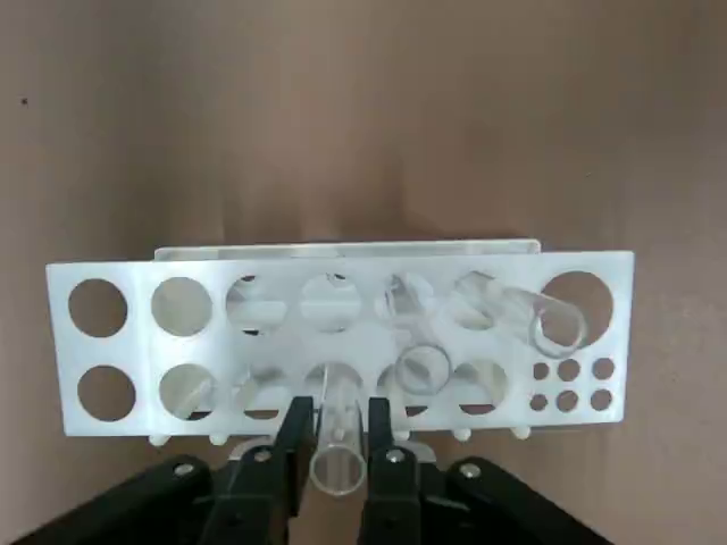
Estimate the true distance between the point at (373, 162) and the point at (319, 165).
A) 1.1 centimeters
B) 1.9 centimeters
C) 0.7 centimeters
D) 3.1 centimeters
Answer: D
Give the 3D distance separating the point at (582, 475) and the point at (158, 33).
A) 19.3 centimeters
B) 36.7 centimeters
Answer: B
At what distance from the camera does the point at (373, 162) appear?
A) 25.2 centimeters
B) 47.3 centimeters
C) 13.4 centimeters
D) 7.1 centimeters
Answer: A
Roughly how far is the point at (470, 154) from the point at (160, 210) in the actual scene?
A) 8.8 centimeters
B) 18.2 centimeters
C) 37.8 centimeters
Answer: B
